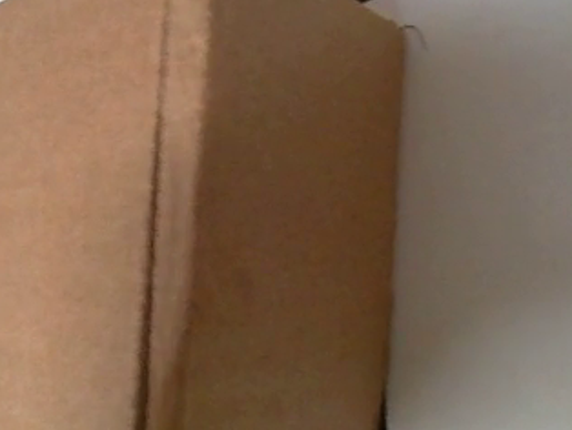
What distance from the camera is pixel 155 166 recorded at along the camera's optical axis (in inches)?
4.20

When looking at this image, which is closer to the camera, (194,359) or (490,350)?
(194,359)

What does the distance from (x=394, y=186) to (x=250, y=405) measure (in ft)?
0.168

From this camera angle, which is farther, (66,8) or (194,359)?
(66,8)

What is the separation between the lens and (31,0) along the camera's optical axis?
13.8cm

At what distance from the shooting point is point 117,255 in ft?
0.361

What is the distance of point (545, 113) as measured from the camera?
12.0cm

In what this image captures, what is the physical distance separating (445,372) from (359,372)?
0.015 m

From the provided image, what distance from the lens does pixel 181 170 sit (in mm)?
103

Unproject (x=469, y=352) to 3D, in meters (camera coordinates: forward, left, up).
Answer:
(0.123, -0.031, -0.023)

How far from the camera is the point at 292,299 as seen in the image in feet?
0.379

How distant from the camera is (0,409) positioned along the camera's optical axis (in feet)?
0.421

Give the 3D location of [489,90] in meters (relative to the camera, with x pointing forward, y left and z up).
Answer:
(0.127, -0.035, 0.021)

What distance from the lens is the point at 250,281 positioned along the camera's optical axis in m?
0.109

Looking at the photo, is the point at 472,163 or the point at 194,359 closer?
the point at 194,359

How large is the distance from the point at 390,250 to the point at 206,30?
0.181ft

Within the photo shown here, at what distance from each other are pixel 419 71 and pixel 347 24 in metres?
0.019

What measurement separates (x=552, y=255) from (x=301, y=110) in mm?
46

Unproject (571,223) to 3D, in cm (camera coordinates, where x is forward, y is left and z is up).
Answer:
(11.5, -4.4, -0.1)

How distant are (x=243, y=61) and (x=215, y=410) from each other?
0.052m

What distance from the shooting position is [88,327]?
11.3 centimetres
